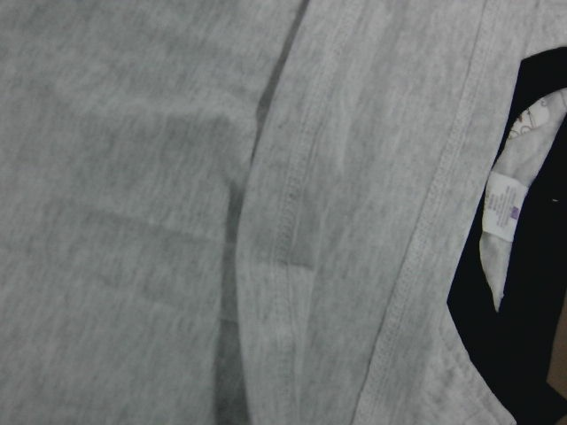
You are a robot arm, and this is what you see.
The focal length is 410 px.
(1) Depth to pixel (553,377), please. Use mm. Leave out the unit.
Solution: 178
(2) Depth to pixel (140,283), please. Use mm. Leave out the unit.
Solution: 143
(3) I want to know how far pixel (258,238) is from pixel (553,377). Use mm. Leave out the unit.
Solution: 144
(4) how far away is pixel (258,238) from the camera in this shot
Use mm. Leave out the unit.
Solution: 151
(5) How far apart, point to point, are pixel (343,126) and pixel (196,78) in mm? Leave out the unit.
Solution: 59
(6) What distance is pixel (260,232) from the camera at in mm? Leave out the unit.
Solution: 151
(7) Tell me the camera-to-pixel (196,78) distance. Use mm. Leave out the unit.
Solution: 150
